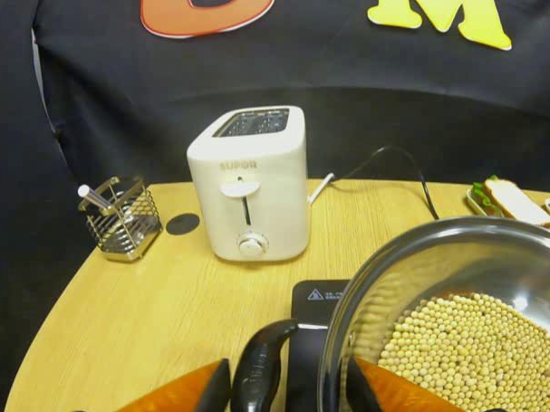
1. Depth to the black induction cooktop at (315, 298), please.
22.7 cm
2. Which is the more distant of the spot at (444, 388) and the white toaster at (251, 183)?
the white toaster at (251, 183)
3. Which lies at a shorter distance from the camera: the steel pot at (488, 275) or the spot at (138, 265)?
the steel pot at (488, 275)
